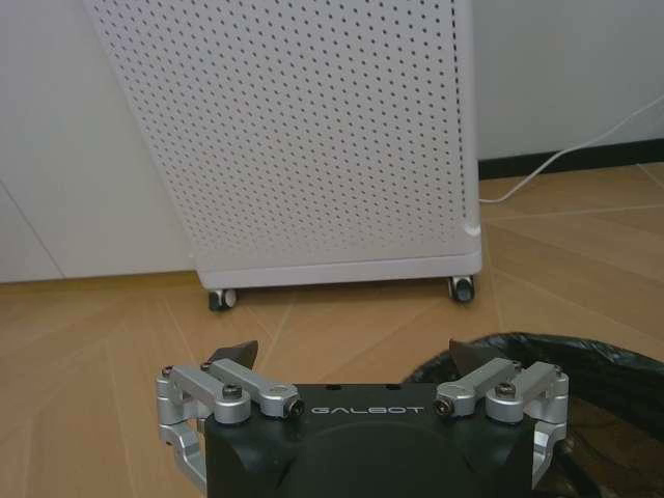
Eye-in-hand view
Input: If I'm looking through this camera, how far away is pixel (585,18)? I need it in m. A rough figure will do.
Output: About 0.91 m
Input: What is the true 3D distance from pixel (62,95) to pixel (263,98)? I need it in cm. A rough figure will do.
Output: About 40 cm
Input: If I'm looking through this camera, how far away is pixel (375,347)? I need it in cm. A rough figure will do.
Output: About 70 cm
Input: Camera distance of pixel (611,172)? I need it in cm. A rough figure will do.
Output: About 104 cm
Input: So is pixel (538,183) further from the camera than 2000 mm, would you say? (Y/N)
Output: N
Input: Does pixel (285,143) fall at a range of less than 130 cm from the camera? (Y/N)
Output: Y
